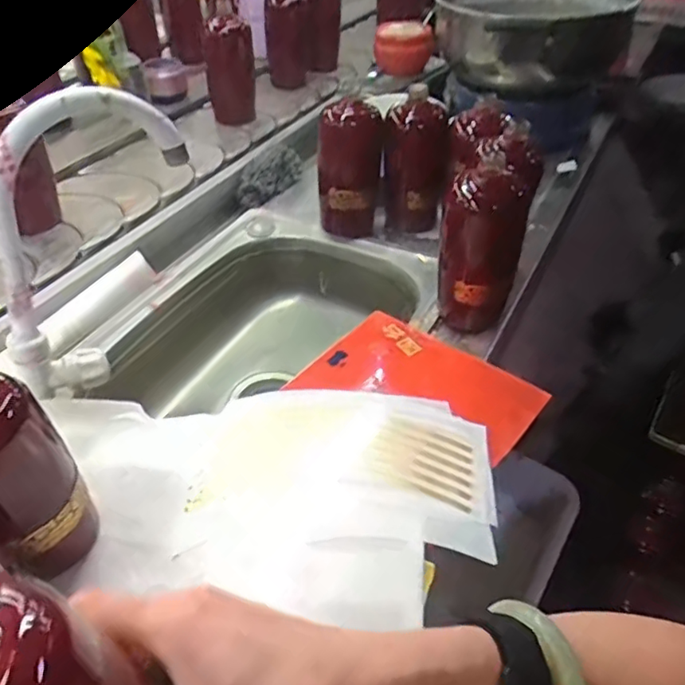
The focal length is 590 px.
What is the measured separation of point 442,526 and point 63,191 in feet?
2.39

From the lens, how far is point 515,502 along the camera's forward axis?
1.10 metres

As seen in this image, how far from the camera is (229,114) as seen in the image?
1.06 m

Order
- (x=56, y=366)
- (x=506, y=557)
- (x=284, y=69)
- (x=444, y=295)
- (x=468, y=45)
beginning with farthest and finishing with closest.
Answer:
1. (x=284, y=69)
2. (x=506, y=557)
3. (x=468, y=45)
4. (x=444, y=295)
5. (x=56, y=366)

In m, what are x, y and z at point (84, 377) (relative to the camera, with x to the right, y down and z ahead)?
(-0.250, 0.034, 0.576)

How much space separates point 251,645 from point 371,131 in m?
0.65

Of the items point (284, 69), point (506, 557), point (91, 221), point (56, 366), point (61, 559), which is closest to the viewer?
point (61, 559)

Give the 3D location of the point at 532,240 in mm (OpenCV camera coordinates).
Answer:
(265, -142, 828)

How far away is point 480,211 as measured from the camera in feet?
1.92

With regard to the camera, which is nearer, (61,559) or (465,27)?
(61,559)

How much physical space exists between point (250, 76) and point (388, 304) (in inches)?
19.51

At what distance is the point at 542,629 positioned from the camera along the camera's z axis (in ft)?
1.00

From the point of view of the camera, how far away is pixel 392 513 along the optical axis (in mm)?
499

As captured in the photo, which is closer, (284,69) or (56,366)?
(56,366)

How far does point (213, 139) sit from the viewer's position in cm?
102.0

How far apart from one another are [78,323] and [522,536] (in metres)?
0.82

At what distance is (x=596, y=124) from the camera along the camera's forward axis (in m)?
1.01

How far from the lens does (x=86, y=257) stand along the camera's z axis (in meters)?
0.76

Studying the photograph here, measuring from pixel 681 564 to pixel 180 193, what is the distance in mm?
1050

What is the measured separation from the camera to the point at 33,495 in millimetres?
418

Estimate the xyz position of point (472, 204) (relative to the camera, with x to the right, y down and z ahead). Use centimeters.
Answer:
(12.7, -13.5, 57.9)

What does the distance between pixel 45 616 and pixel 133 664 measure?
0.160 ft

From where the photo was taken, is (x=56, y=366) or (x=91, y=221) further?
(x=91, y=221)
